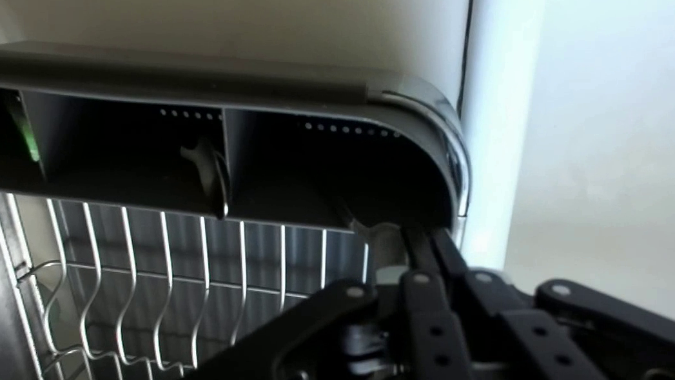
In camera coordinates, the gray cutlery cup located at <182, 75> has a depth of 0.221 m.
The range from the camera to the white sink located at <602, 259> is 0.558 m.
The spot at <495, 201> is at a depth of 0.346 m.
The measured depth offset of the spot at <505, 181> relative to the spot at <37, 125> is 0.113 m.
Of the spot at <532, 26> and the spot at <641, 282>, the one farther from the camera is the spot at <641, 282>.
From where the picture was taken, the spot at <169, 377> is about 0.420 m away.
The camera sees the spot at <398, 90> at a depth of 0.227 m.
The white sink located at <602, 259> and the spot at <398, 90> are 0.457 m apart.
